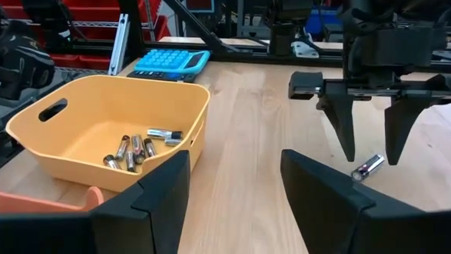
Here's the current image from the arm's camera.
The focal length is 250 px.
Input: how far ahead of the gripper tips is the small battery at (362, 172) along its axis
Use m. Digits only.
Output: 0.141
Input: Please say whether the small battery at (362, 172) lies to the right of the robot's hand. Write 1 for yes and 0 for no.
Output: 1
